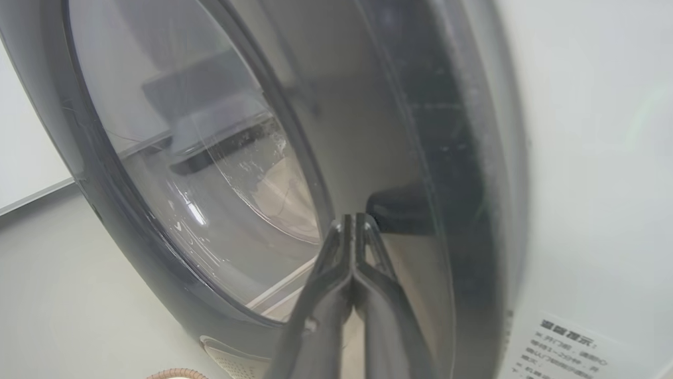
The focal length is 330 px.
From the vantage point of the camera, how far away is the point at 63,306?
2.281 feet

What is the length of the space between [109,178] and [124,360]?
0.459 meters

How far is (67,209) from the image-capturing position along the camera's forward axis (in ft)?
3.125

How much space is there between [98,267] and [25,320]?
158 mm

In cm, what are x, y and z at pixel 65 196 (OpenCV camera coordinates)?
(-81.2, 1.9, 100.4)

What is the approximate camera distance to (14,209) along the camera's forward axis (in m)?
0.956

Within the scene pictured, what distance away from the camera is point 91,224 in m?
0.898

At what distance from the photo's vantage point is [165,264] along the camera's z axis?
34.5cm

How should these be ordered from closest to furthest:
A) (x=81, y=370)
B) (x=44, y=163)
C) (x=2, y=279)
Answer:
1. (x=81, y=370)
2. (x=2, y=279)
3. (x=44, y=163)

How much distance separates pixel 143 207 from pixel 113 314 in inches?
19.20

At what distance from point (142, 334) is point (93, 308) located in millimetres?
138

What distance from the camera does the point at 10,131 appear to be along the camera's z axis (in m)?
0.883

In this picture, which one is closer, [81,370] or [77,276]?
[81,370]

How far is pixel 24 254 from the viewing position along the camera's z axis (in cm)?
81.2

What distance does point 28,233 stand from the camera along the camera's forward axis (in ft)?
2.864

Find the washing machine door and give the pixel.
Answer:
(197, 142)

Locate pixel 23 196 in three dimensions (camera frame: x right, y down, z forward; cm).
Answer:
(-91.3, 1.9, 97.3)

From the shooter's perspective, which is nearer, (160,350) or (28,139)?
(160,350)
